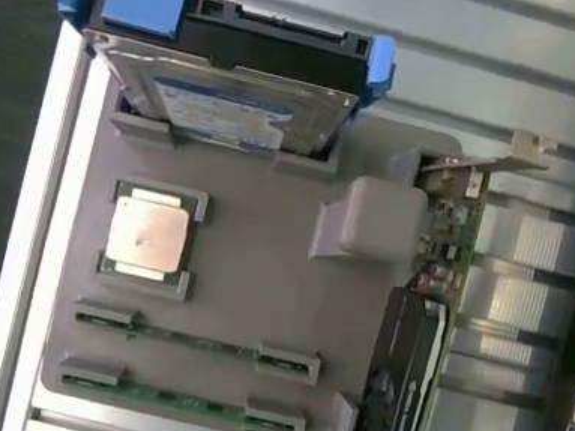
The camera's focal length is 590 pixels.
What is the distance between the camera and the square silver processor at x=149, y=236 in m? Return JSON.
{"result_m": 0.338}
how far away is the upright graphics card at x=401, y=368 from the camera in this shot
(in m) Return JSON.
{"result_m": 0.293}
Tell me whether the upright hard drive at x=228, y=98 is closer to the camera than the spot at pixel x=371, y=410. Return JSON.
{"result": true}
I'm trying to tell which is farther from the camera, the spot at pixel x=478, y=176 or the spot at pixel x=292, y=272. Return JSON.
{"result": "spot at pixel x=292, y=272"}
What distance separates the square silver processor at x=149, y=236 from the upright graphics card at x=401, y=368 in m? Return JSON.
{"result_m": 0.157}
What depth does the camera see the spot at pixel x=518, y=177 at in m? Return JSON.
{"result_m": 0.382}
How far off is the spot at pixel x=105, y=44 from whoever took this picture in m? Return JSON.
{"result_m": 0.217}
